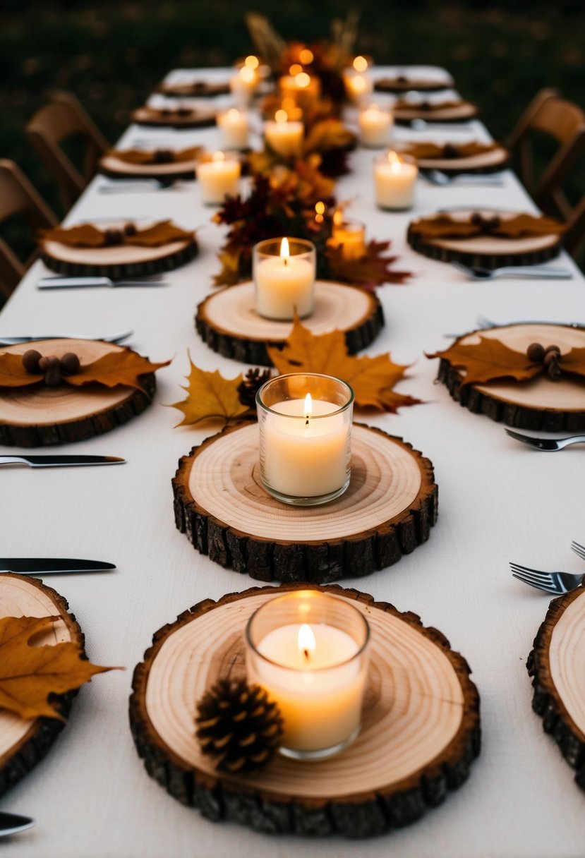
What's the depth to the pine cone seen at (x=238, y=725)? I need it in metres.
That's 0.904m.
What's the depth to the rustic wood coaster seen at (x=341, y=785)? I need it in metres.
That's 0.901m.
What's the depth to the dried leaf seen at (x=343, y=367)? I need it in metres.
That's 1.410m.
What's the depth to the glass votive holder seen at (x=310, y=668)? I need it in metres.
That's 0.900m.
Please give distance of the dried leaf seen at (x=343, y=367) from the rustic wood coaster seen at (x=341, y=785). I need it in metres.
About 0.586m, straight-line.
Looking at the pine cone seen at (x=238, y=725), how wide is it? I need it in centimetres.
It measures about 5.5cm.
